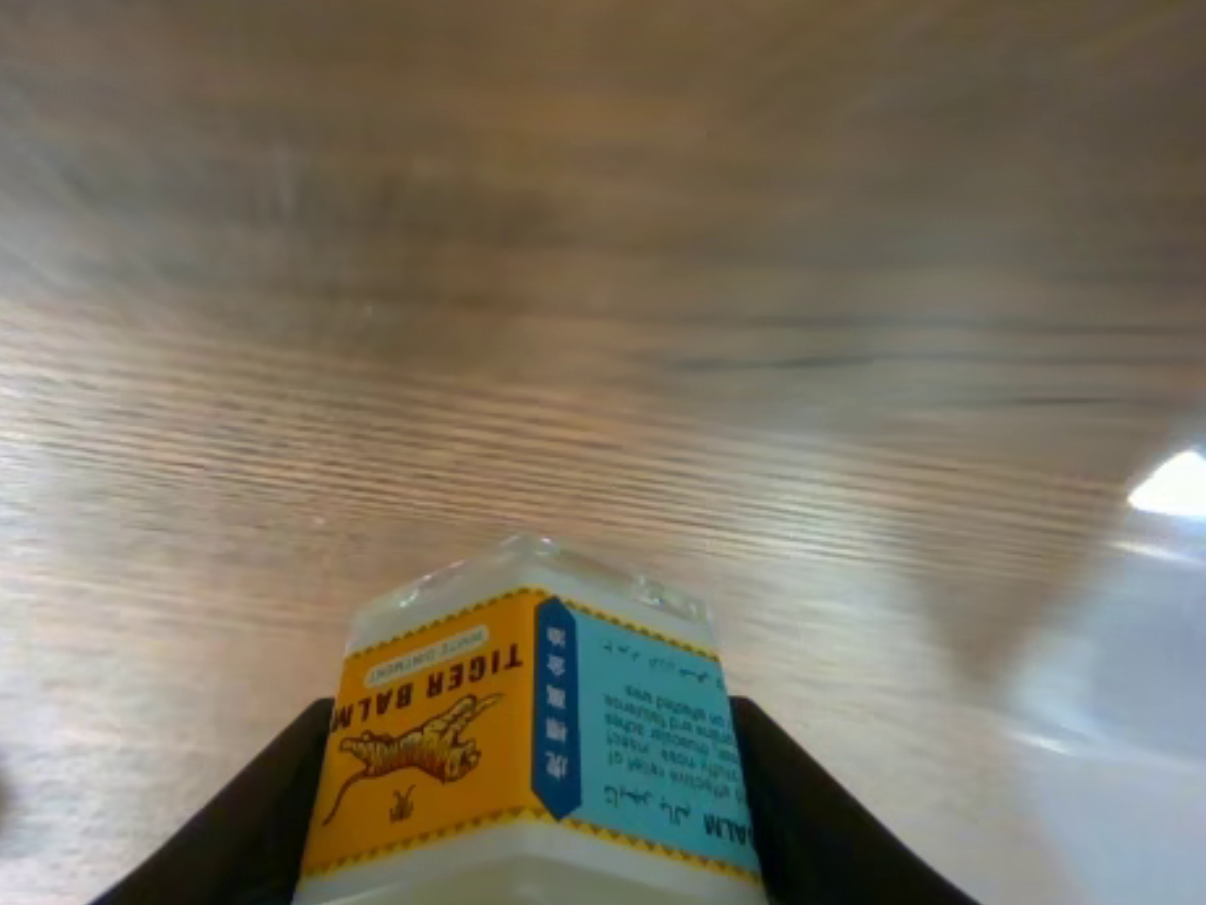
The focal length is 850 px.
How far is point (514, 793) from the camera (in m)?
0.064
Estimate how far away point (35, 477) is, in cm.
13.4
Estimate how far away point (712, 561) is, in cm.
14.5
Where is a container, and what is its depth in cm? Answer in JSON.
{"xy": [529, 785], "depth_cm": 6.5}
